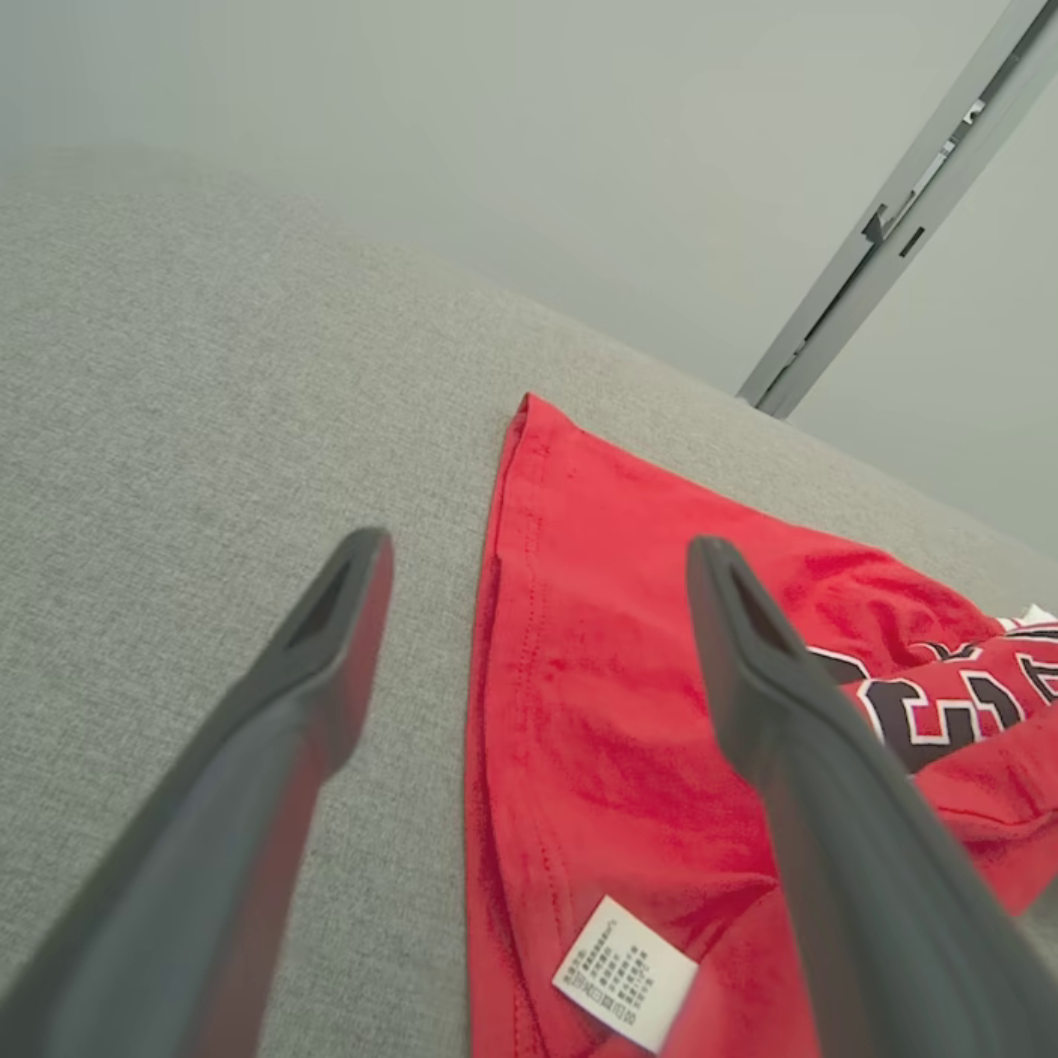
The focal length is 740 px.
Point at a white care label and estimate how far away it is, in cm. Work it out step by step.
Pixel: (626, 974)
Edges: (577, 941), (679, 1007)
Span in the image = √((679 - 577)² + (1007 - 941)²) = 121 px
Real span ≈ 3.2 cm
Depth = focal length · real span / span in the image = 740 · 3.2 / 121 = 19.6 cm
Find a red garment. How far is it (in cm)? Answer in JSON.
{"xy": [612, 811], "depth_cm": 22.4}
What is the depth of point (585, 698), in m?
0.24
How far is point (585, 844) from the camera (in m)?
0.21
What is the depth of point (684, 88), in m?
0.74
